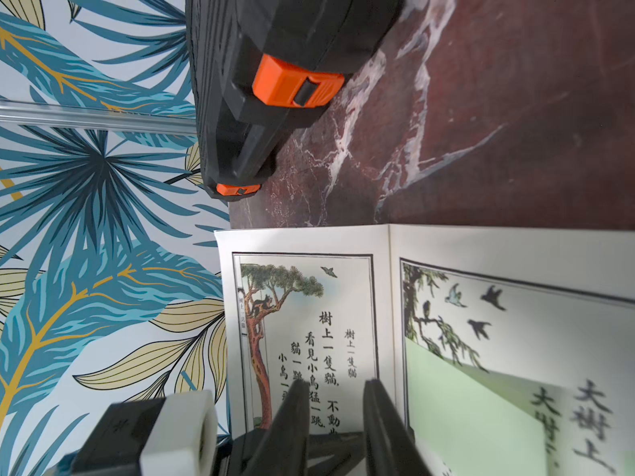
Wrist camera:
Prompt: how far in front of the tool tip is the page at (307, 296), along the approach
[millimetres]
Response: 88 mm

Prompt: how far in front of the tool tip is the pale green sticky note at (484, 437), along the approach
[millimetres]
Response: 8 mm

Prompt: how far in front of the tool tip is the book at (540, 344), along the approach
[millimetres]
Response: 10 mm

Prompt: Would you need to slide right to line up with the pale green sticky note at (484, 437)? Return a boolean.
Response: True

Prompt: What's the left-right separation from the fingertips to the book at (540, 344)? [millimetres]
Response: 74 mm to the right

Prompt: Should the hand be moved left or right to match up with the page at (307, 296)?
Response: Left

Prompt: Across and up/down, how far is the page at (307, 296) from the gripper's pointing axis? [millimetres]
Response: 20 mm to the left, then 29 mm down

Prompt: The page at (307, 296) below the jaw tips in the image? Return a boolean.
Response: False

